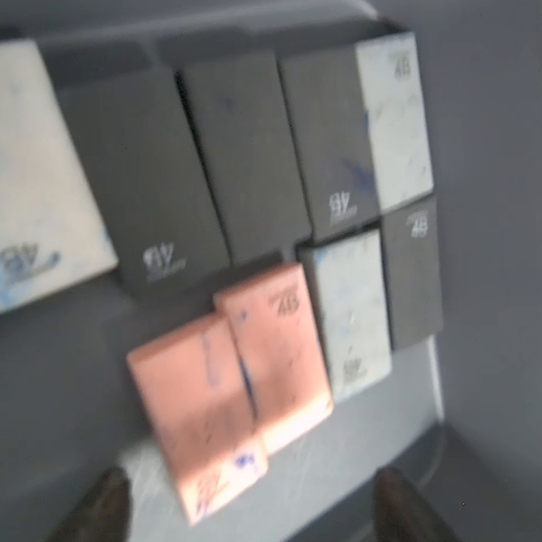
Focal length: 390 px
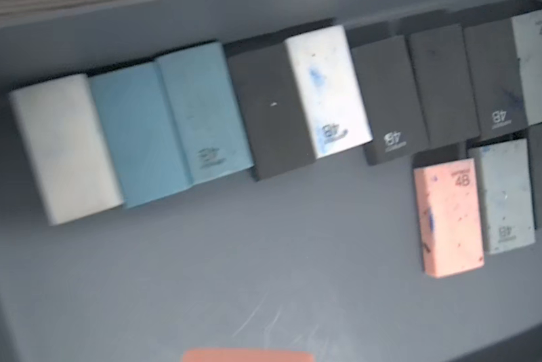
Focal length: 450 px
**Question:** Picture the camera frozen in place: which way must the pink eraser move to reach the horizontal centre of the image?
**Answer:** Left.

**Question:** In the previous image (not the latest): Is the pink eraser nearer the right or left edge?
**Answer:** Left.

